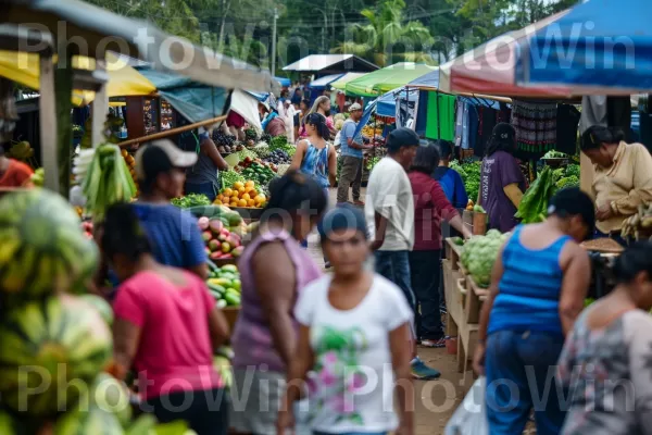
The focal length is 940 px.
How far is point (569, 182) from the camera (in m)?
10.88
